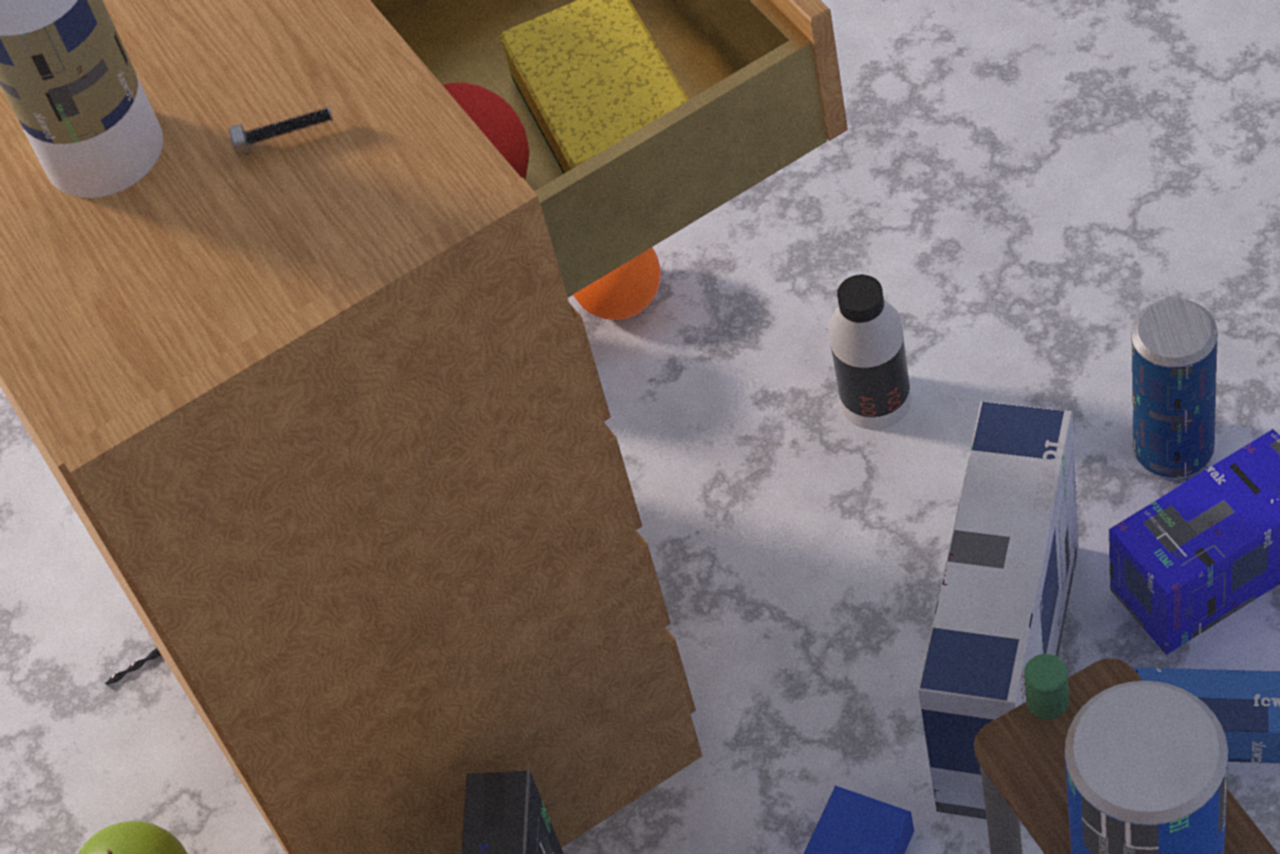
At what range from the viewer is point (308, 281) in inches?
49.51

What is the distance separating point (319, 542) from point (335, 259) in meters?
0.163

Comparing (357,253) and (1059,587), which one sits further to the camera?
(1059,587)

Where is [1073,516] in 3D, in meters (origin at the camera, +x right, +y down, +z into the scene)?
(0.274, 0.057, 1.711)

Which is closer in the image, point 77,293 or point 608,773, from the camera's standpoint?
point 77,293

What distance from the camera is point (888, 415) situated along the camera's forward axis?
6.002 ft

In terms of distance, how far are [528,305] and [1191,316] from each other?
0.546 meters

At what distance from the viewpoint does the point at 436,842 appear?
5.281ft

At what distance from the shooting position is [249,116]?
1.323 m

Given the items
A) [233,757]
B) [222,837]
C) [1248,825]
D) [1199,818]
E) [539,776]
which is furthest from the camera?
[222,837]

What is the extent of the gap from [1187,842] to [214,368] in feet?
1.635

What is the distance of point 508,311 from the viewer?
1.311m

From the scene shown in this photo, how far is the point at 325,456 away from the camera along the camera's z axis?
130.8 cm

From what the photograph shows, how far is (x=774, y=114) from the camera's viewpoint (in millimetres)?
1361

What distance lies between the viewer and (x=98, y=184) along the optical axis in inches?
51.24

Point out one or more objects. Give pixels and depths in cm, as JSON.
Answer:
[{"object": "box", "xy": [998, 588], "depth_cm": 157.4}, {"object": "sponge", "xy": [589, 76], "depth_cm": 139.9}]

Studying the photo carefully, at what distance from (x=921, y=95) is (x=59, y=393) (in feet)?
3.038

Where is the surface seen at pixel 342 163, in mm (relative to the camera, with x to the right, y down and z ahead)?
(-142, -126, 1296)
